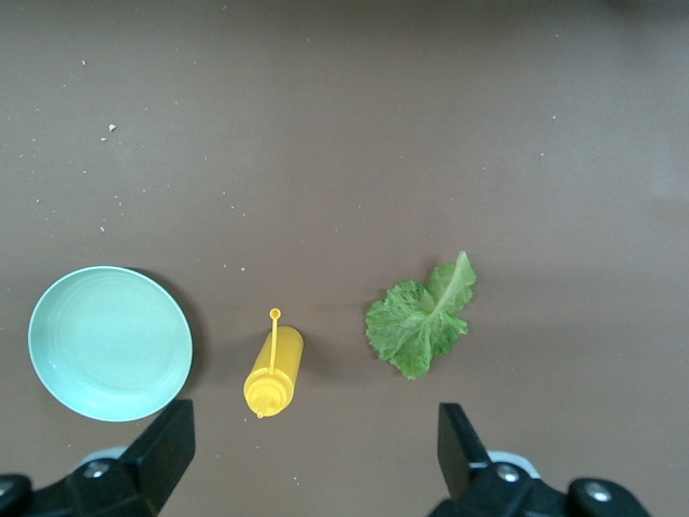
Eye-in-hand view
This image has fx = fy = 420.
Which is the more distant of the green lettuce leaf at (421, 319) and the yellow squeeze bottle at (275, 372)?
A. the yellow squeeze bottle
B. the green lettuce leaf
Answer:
B
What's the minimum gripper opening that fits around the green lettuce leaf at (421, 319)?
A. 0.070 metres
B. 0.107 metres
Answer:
B
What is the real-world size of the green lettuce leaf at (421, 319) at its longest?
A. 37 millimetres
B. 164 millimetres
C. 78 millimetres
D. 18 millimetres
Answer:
B
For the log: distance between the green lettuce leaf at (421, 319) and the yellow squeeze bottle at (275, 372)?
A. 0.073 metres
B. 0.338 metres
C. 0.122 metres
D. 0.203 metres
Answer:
D
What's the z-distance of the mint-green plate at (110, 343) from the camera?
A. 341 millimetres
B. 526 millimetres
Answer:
B
